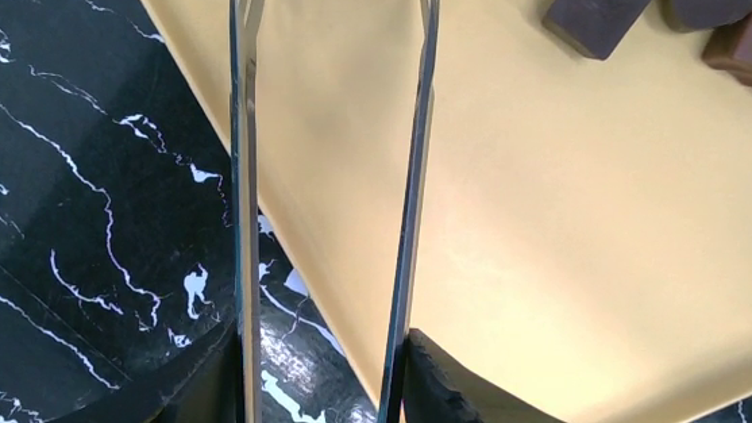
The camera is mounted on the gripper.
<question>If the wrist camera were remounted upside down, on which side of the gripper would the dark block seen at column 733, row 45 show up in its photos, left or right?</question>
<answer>left</answer>
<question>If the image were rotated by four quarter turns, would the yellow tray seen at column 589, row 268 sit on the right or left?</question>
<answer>right</answer>
